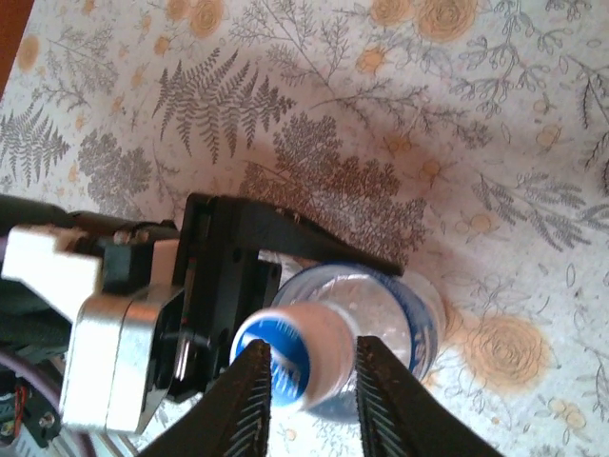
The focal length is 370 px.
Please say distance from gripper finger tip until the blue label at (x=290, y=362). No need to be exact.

1 cm

